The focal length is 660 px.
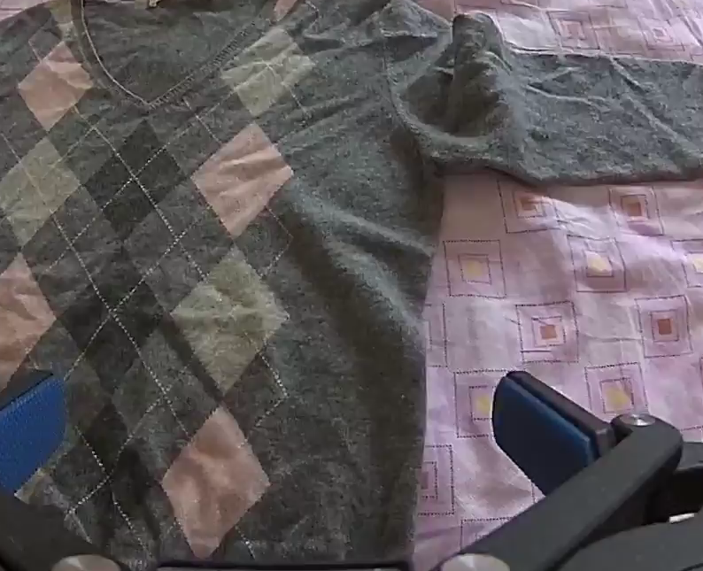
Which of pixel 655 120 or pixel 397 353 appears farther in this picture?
pixel 655 120

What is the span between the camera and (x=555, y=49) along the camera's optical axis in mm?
486

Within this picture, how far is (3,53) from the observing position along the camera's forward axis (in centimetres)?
47.6

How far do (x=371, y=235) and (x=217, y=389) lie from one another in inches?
5.10

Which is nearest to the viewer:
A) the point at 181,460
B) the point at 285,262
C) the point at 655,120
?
the point at 181,460

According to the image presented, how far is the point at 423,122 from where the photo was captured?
1.435 feet

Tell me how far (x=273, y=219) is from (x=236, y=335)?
7.9cm

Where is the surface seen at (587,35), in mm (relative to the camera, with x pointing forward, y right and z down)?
(490, 197, -199)

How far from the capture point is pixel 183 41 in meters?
0.478

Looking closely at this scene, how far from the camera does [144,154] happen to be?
0.435 metres

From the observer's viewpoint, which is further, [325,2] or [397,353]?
[325,2]

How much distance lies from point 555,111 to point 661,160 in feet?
0.282

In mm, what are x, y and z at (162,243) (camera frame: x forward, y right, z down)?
(407, -119, -26)

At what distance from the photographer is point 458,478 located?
1.168ft

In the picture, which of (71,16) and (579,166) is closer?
(579,166)

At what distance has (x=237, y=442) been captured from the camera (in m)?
0.360

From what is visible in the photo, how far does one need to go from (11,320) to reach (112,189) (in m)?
0.113

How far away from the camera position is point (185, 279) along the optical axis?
396 mm

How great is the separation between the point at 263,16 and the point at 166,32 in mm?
79

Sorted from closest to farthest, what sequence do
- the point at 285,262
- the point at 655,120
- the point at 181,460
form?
the point at 181,460
the point at 285,262
the point at 655,120

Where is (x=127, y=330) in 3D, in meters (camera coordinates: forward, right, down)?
(0.384, -0.134, 0.029)

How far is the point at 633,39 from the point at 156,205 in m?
0.401

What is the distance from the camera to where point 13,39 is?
1.588 feet
